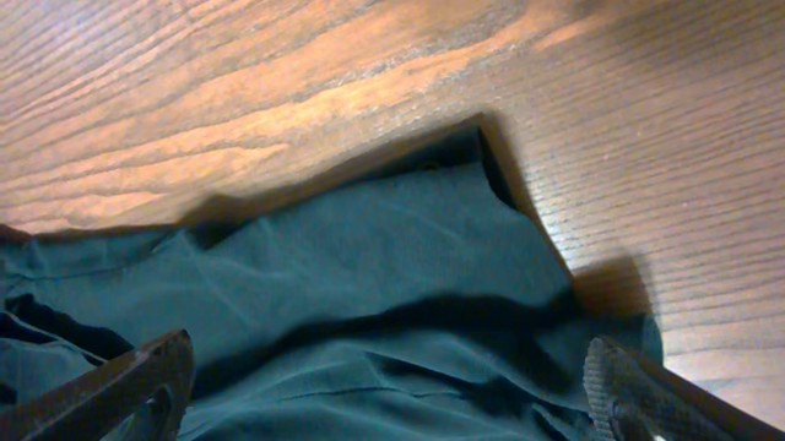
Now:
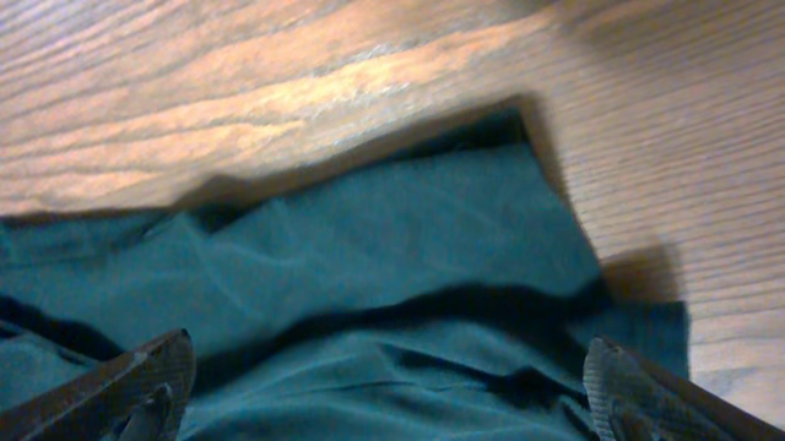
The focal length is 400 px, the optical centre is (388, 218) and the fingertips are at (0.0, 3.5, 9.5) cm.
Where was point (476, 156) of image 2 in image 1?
[434, 176]
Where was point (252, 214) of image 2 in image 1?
[240, 232]
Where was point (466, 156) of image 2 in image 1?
[425, 175]
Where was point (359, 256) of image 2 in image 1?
[340, 269]
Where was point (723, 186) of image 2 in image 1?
[686, 198]
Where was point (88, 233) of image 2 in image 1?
[107, 248]
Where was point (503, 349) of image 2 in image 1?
[477, 359]
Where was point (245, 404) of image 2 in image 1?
[248, 406]
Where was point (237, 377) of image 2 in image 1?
[236, 381]
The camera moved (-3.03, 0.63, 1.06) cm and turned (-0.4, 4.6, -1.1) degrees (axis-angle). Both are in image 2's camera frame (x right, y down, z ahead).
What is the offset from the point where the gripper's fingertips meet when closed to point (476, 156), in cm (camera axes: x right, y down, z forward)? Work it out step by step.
In image 1: (434, 176)
Lens distortion: small
With the camera's turn undone = (434, 176) rotated by (0.4, -4.6, 1.1) degrees = (403, 174)
Parallax in x = 403 - 476 = -73 px
Pixels from centre = 403 - 388 = 15 px
Depth = (focal length · move right - pixels from centre · move ahead) / parallax = (400 · (-3.03) - 15 · 1.06) / (-73) = (-1212 - 15.9) / (-73) = -1227.9 / (-73) = 16.8 cm
Right of the camera = (x - centre x) · depth / focal length = (476 - 388) · 16.8 / 400 = 3.7 cm
Down from the camera = (y - centre y) · depth / focal length = (156 - 218) · 16.8 / 400 = -2.6 cm
Offset = (right, down, depth) - fingertips = (3.7, -2.6, 16.8) - (0.0, 3.5, 9.5) = (3.7, -6.1, 7.3) cm
Between the fingers? no
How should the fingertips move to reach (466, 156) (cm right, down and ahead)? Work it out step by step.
In image 1: (425, 175)
Lens distortion: small
With the camera's turn undone = (425, 175) rotated by (0.4, -4.6, 1.1) degrees = (394, 173)
Parallax in x = 394 - 466 = -72 px
Pixels from centre = 394 - 388 = 6 px
Depth = (focal length · move right - pixels from centre · move ahead) / parallax = (400 · (-3.03) - 6 · 1.06) / (-72) = (-1212 - 6.36) / (-72) = -1218.36 / (-72) = 16.9 cm
Right of the camera = (x - centre x) · depth / focal length = (466 - 388) · 16.9 / 400 = 3.3 cm
Down from the camera = (y - centre y) · depth / focal length = (156 - 218) · 16.9 / 400 = -2.6 cm
Offset = (right, down, depth) - fingertips = (3.3, -2.6, 16.9) - (0.0, 3.5, 9.5) = (3.3, -6.1, 7.4) cm
Between the fingers? no
